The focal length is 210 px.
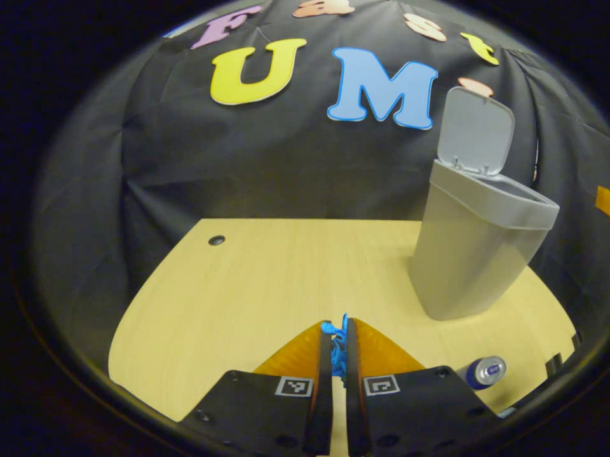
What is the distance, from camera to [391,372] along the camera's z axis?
0.055 metres

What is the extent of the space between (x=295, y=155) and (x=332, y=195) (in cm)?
14.2

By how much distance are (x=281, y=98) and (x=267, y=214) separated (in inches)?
13.08

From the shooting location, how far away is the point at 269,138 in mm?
407

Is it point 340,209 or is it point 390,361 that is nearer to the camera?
point 390,361

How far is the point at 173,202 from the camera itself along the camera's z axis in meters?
0.505

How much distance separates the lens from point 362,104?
1.123 ft

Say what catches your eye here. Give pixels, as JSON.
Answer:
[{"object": "table", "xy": [259, 285]}, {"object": "pop can", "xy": [487, 372]}]

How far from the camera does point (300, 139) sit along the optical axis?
15.89 inches

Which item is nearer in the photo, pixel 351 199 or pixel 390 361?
pixel 390 361

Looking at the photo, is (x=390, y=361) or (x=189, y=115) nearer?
(x=390, y=361)

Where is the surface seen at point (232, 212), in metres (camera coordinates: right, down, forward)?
(-0.198, -0.050, 0.531)

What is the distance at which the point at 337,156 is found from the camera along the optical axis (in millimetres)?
424

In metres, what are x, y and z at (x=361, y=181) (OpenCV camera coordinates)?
(0.131, -0.129, 0.457)

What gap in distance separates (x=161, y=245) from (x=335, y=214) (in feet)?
2.022

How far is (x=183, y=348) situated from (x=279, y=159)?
471 mm

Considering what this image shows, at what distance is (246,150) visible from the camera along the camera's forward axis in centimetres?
42.5

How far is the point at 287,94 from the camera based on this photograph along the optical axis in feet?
1.132
